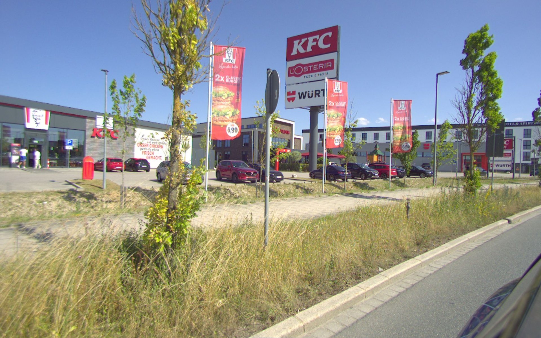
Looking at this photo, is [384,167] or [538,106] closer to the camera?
[538,106]

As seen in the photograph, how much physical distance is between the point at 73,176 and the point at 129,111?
1357cm

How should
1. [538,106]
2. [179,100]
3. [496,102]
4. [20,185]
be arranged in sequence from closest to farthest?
[179,100] → [496,102] → [20,185] → [538,106]

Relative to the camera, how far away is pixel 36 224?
5.72 m

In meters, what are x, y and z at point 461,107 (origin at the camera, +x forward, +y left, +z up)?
(10.38, -7.23, 2.08)

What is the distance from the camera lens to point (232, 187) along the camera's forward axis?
18208 millimetres

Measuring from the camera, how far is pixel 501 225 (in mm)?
6891

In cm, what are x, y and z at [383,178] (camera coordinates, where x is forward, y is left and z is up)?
(2874, -1201, -124)

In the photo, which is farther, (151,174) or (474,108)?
(151,174)

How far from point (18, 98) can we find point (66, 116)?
13.1 feet

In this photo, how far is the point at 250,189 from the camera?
60.4ft

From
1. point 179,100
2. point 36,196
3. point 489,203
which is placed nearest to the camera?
point 179,100

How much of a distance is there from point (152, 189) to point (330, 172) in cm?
1626

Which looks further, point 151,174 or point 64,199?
point 151,174

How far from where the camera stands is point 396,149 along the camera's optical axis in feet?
69.2

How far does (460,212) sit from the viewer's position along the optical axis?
7659mm

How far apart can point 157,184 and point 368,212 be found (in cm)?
1385

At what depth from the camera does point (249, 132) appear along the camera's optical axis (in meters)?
49.5

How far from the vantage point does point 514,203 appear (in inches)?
360

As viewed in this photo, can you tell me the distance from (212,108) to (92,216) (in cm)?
696

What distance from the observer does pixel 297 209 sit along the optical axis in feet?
27.4

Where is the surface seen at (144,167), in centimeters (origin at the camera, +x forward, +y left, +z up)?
(3012, 1321, -14)

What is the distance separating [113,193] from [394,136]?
62.0ft
